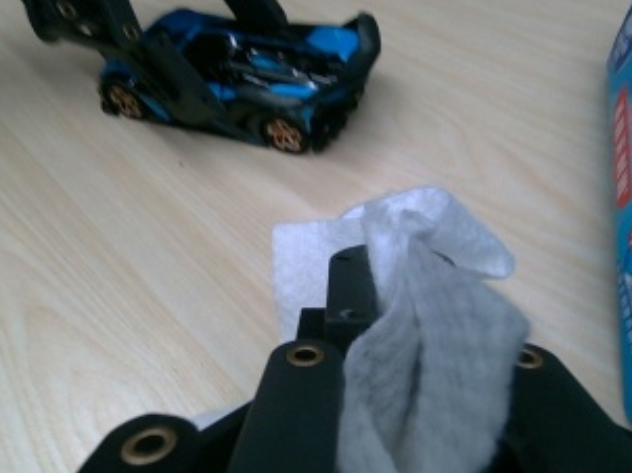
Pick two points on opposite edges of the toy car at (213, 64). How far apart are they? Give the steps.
Real size: about 13.6 cm
Endpoints: (41, 37), (363, 88)
Size in the image = sqrt((363 - 41)^2 + (88 - 37)^2) = 326 px
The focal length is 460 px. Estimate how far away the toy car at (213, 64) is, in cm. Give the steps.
Distance from the camera = focal length * real size / size in the image = 460 * 13.6 / 326 = 19.2 cm
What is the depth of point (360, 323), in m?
0.081
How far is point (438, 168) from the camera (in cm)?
20.0
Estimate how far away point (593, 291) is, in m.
0.159
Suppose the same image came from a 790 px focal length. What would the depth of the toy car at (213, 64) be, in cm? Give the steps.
Distance from the camera = focal length * real size / size in the image = 790 * 13.6 / 326 = 33.0 cm
